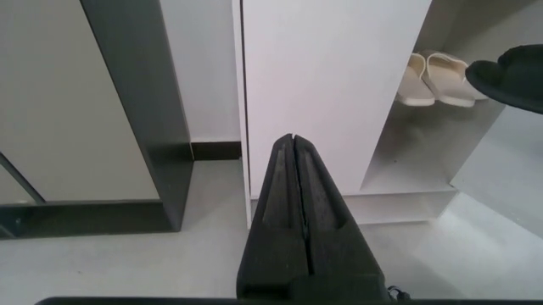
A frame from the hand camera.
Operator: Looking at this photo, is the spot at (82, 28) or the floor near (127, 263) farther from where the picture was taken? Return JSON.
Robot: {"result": "floor near (127, 263)"}
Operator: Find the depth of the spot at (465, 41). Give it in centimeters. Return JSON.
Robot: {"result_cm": 53.8}
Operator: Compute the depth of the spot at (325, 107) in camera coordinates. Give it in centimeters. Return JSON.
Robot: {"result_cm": 40.7}
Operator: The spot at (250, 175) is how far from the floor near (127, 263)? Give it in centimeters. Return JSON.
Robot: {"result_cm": 33.0}
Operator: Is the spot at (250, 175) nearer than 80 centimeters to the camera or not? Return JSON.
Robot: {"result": true}
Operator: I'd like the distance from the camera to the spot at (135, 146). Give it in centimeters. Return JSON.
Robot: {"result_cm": 44.2}
